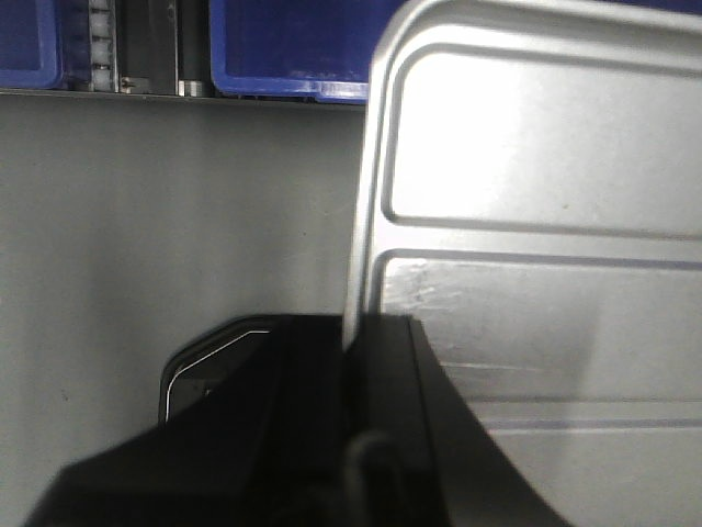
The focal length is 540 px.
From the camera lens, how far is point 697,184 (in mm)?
140

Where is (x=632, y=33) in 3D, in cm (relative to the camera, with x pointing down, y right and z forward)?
(-5.0, 7.1, 13.2)

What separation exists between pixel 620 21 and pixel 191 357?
84.3 centimetres

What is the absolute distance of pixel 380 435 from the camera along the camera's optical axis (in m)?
0.081

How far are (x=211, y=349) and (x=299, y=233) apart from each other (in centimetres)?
26.5

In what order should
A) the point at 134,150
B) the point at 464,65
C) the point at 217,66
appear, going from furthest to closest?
the point at 134,150
the point at 217,66
the point at 464,65

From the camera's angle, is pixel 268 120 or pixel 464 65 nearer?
pixel 464 65

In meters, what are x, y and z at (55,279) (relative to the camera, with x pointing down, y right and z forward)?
(0.069, -0.495, 0.955)

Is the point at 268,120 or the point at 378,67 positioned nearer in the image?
the point at 378,67

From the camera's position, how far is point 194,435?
7.3 cm

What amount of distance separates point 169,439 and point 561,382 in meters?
0.110

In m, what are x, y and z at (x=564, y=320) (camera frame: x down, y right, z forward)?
(0.021, 0.059, 0.141)

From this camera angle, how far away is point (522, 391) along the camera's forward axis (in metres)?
0.144

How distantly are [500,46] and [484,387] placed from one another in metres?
0.085

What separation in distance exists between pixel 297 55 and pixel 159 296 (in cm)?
48.3

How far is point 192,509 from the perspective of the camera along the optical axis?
56 millimetres

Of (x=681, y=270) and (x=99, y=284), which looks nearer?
(x=681, y=270)

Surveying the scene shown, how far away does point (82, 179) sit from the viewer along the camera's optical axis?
95.7cm

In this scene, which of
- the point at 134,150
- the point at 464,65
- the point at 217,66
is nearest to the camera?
the point at 464,65

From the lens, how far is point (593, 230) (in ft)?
0.452

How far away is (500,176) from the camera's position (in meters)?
0.132

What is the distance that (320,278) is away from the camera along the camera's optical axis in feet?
3.481

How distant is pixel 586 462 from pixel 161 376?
2.846 ft
